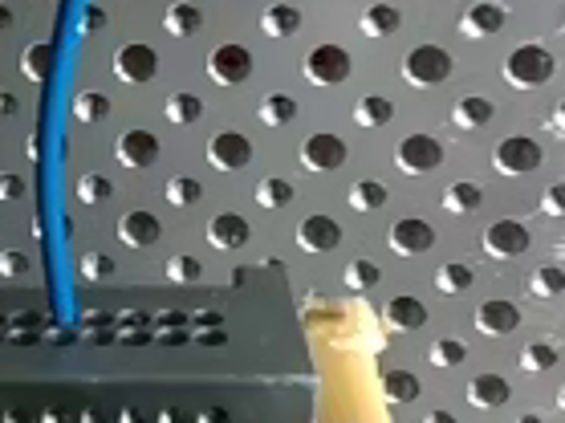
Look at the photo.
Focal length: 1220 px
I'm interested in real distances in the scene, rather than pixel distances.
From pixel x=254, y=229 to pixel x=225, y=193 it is 1.2 centimeters.
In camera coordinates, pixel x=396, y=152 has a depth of 27.9 centimeters.
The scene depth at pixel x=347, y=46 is 26.7 centimeters.
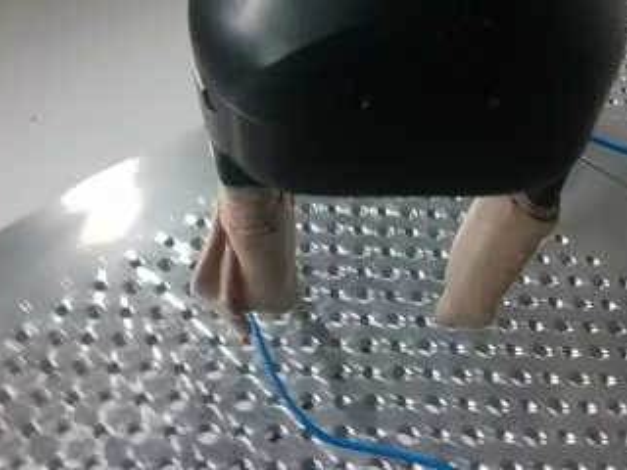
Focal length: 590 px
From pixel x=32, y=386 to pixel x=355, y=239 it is 16.6 centimeters.
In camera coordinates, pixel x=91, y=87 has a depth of 38.1 centimeters.
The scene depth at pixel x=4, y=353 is 26.3 centimeters.
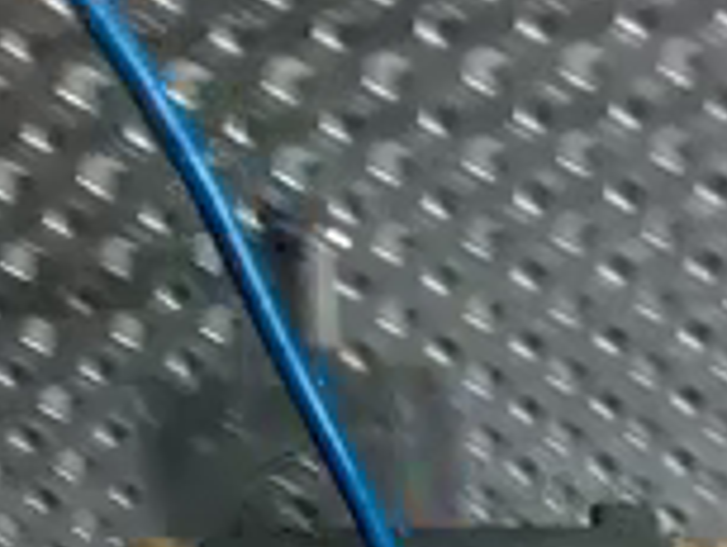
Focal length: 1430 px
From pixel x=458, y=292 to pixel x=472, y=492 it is 6.1 centimeters.
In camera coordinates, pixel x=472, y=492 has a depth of 35.8 centimeters.
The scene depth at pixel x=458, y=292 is 32.5 centimeters.
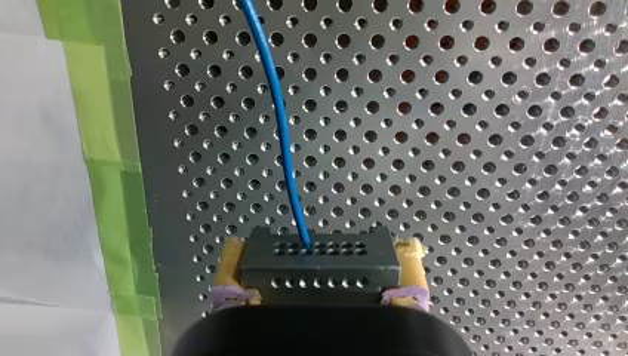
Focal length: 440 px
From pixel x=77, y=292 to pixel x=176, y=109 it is 20.5 centimeters.
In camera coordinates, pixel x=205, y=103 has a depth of 29.9 centimeters.
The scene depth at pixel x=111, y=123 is 31.0 centimeters.
